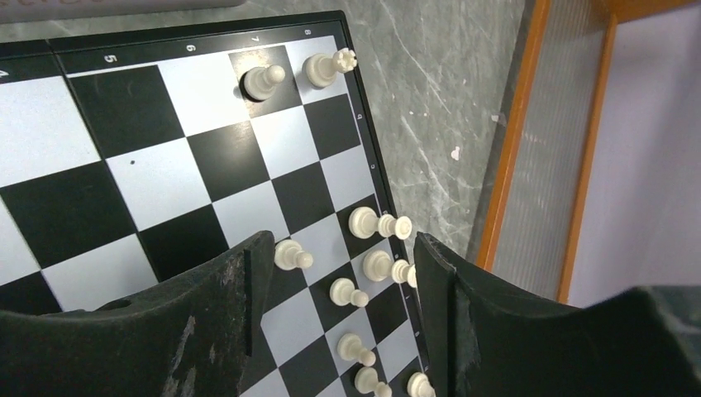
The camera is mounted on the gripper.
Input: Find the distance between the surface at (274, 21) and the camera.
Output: The surface at (274, 21) sits about 18.3 cm away.
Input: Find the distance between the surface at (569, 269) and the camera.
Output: The surface at (569, 269) sits about 40.6 cm away.
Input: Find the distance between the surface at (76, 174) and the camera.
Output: The surface at (76, 174) sits about 13.5 cm away.
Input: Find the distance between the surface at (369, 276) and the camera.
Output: The surface at (369, 276) sits about 22.2 cm away.
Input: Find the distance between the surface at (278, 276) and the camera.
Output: The surface at (278, 276) sits about 18.8 cm away.
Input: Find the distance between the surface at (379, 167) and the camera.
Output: The surface at (379, 167) sits about 23.0 cm away.
